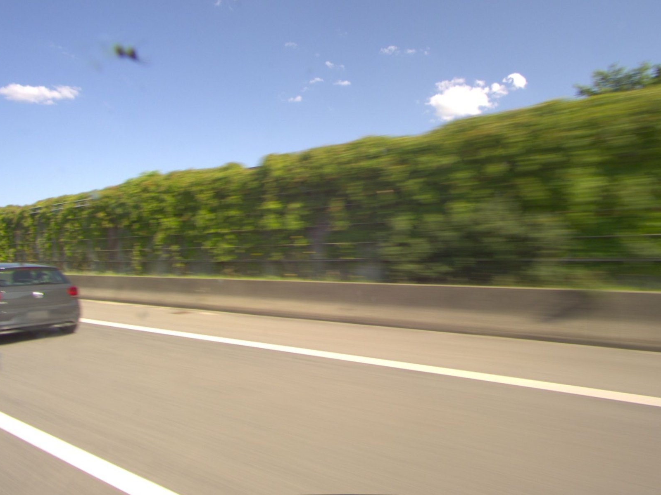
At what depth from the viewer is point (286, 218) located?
12584 mm

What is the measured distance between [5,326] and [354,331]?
19.2 ft

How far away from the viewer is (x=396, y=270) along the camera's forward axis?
10.0 metres

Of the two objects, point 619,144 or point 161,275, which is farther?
point 161,275

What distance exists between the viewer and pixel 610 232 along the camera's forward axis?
8.05m

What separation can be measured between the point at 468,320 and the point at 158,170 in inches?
554

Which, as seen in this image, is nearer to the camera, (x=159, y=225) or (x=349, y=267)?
(x=349, y=267)

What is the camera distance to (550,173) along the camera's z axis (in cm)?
847

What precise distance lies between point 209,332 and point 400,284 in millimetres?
4107

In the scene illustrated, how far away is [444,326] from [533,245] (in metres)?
2.54

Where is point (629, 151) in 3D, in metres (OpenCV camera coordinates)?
(5.81, -1.80, 7.71)

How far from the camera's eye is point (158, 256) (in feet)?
55.1

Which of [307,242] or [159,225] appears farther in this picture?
[159,225]

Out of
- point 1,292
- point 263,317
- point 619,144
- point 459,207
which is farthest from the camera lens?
point 263,317

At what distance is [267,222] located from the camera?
42.4 feet

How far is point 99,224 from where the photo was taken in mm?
19128

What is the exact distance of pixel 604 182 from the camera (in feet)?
26.2

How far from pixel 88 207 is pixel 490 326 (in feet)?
63.2

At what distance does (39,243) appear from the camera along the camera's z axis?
2279 cm

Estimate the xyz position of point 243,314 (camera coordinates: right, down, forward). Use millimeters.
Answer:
(-2329, 1718, 10940)

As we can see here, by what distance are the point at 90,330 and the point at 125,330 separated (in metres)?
0.82

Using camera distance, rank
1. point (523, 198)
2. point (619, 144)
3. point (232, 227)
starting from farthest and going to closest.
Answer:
point (232, 227), point (523, 198), point (619, 144)

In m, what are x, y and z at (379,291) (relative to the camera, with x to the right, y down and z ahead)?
(1.09, 0.94, 8.99)
